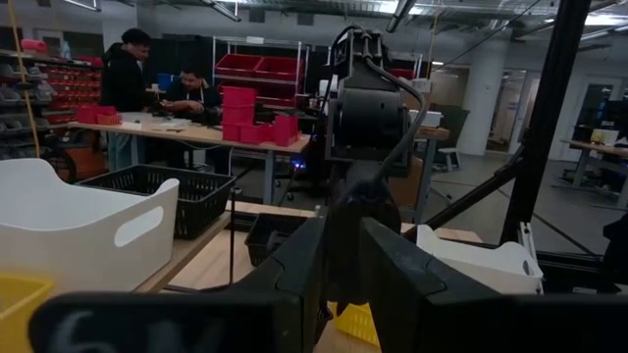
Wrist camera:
The yellow basket @ x=25, y=290 — how far ahead of the fingertips along the approach axis in centimeters? Answer: 6.0 cm
Tell me the horizontal and vertical moves to align the end effector with the yellow basket @ x=25, y=290. [centimeters] Answer: Left by 18.8 cm, then down by 7.5 cm
